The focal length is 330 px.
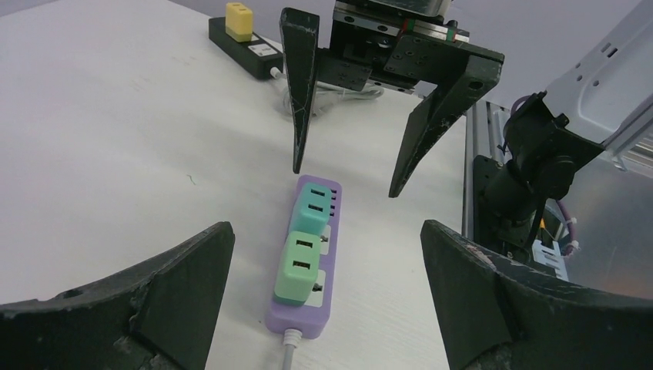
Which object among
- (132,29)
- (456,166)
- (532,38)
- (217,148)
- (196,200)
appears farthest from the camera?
(532,38)

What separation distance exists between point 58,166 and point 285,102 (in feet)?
0.882

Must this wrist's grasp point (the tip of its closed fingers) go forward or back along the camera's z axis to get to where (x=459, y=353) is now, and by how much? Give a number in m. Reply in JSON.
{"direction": "back", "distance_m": 0.042}

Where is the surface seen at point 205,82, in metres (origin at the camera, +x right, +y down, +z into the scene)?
(-0.183, -0.151, 0.483)

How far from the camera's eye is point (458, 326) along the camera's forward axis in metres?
0.107

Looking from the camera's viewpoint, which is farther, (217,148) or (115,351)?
(217,148)

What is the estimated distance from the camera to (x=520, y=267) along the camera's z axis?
9.3 cm

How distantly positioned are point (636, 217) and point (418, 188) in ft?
1.201

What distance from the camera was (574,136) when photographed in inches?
12.63

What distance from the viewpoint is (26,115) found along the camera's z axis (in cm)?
36.2

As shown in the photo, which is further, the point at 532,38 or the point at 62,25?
the point at 532,38

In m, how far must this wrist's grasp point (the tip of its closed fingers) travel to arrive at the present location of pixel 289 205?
0.221

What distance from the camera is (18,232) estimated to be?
27.7 cm

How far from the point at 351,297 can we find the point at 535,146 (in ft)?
0.792

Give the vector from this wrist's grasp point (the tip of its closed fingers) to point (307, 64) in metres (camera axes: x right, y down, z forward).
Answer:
(-0.013, -0.094, 0.056)

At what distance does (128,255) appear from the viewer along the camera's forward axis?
28.7cm

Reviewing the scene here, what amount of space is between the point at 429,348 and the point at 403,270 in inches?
3.02

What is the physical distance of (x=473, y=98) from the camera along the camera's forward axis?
0.203 metres

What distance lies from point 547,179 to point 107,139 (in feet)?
1.569

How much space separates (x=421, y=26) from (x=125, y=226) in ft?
0.971

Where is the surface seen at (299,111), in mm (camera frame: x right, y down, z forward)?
(-23, -51, 230)

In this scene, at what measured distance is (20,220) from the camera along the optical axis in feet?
0.932

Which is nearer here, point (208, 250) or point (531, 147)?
point (208, 250)

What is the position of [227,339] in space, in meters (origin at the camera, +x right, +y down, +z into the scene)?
(-0.082, 0.121, 0.261)

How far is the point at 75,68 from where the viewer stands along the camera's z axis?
0.435m

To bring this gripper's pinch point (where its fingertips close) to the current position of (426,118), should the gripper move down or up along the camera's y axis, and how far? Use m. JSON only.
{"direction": "up", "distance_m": 0.065}

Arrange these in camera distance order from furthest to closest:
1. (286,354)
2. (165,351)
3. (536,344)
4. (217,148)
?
(217,148) > (286,354) > (165,351) > (536,344)
